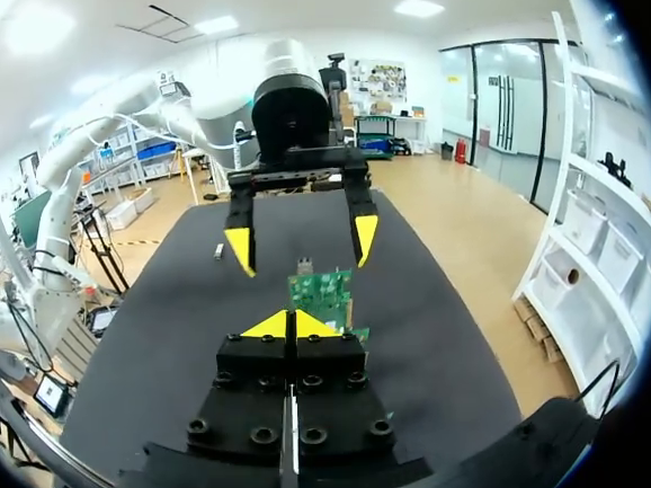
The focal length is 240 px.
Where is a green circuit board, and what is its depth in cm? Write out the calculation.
Pixel: (321, 295)
Endpoints: (291, 303), (351, 301)
Size in the image = √((351 − 291)² + (303 − 301)²) = 60 px
Physical size ≈ 6.7 cm
Depth = focal length × physical size / size in the image = 240 × 6.7 / 60 = 26.8 cm
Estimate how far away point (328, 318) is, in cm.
26.9
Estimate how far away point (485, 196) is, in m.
2.292
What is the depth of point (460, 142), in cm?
337.9
